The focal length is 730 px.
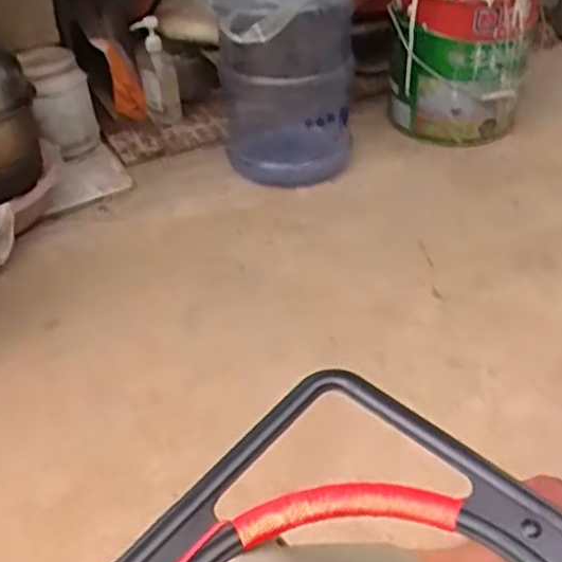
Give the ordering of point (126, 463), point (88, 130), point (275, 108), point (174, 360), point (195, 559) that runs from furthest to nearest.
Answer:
point (88, 130), point (275, 108), point (174, 360), point (126, 463), point (195, 559)

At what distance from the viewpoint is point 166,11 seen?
1.44 m

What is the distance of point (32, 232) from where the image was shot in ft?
4.11

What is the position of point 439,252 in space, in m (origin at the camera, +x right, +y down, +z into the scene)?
(0.261, -0.047, 1.182)

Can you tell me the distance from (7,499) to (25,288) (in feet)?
1.21

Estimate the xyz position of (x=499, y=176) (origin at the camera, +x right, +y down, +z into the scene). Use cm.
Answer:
(40.4, -19.4, 132.2)

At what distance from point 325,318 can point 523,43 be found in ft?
2.27

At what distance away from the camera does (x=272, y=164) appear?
52.24 inches

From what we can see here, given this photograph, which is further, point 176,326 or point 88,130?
point 88,130

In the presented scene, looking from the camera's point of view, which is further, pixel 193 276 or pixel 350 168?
pixel 350 168

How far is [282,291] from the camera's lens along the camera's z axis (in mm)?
1102

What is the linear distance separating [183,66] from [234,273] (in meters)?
0.60

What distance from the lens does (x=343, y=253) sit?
1.18m

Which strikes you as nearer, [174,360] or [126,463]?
[126,463]

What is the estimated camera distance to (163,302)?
1095 mm

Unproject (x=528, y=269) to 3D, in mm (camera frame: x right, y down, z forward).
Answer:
(394, -18, 1140)

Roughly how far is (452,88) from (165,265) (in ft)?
2.16

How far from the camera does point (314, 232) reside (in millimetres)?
1222

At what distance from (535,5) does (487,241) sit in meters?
0.47

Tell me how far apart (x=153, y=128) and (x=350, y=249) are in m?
0.56

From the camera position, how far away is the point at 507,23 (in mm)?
1281

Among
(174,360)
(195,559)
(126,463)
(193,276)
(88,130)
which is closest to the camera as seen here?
(195,559)

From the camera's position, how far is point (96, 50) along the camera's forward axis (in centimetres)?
142.3
